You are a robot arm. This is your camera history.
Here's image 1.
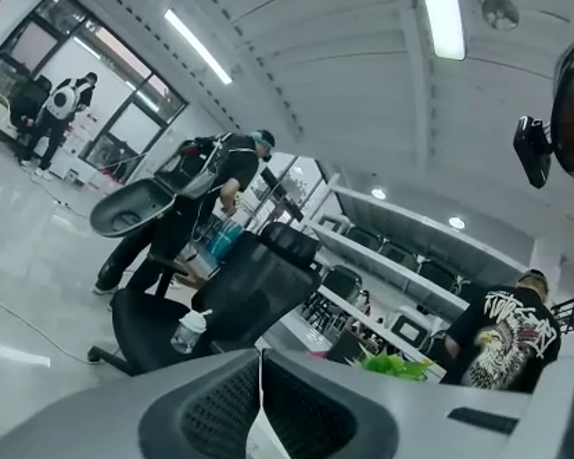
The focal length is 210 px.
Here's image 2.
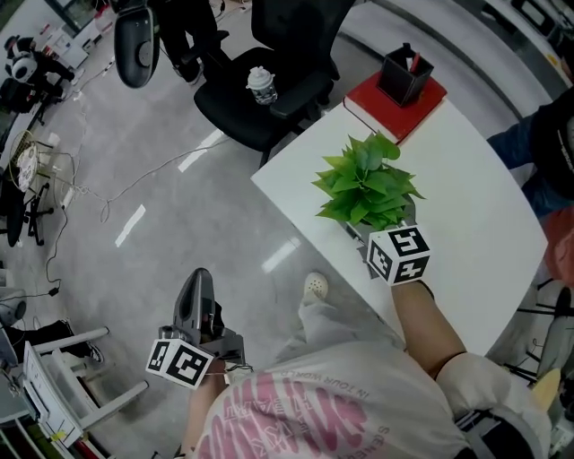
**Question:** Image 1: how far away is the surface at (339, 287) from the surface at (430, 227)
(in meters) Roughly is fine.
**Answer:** 0.9m.

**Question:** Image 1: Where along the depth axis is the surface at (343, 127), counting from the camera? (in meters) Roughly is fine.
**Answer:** 2.8m.

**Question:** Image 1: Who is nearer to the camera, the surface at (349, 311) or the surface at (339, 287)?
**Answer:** The surface at (349, 311).

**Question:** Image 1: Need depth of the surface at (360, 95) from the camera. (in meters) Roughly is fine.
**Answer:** 2.2m.

